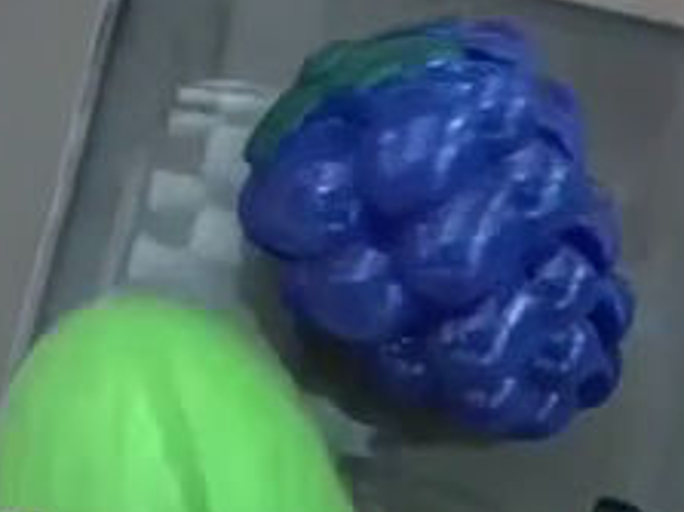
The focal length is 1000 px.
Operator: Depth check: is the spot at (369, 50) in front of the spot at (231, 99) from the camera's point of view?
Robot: yep
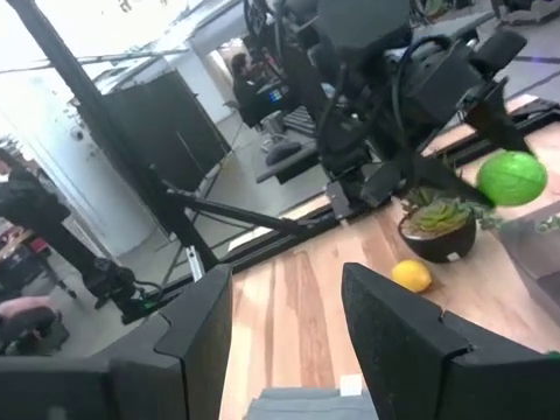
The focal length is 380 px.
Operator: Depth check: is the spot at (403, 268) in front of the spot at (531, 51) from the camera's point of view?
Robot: yep
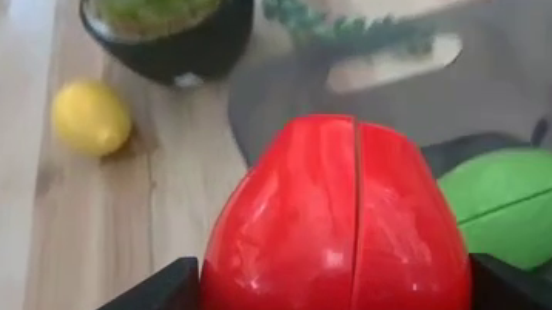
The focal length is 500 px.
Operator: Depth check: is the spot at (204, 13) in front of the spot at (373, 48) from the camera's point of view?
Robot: nope
